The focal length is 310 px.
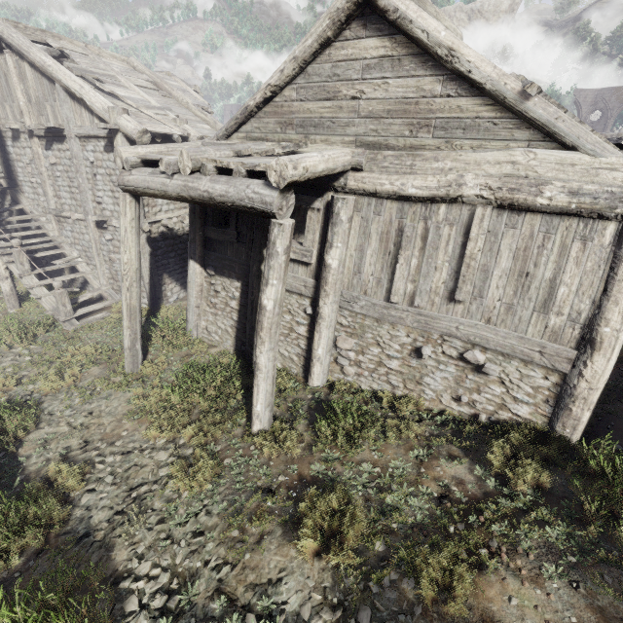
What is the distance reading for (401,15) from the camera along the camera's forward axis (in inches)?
197

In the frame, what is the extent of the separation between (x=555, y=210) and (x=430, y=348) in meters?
3.09

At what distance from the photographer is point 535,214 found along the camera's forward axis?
16.4ft

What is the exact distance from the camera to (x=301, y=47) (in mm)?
6031

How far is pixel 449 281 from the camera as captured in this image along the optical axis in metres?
5.88

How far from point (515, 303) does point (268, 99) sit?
6.60m

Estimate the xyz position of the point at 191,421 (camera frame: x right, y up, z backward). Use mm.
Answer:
(-2750, -2527, -7125)

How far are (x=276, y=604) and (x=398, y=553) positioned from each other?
1596 millimetres

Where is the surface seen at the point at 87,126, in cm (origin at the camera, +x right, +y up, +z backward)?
(-746, 617, -1036)

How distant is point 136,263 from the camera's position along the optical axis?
308 inches

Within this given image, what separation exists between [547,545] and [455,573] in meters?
1.31

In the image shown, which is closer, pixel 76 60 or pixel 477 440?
pixel 477 440

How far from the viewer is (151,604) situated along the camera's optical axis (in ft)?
12.8

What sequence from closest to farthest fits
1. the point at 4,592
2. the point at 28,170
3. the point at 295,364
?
the point at 4,592 → the point at 295,364 → the point at 28,170

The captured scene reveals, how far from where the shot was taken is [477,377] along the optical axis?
6.05m

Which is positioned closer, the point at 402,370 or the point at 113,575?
the point at 113,575

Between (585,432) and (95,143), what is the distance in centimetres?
1534

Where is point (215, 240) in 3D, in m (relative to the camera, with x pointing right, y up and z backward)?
(-2.77, 2.04, -9.01)

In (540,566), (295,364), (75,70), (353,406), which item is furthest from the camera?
(75,70)

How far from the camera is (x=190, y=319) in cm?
997

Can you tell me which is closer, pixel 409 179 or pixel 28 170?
pixel 409 179

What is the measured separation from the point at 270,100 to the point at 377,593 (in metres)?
8.83

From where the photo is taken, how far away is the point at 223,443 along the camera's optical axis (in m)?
6.38
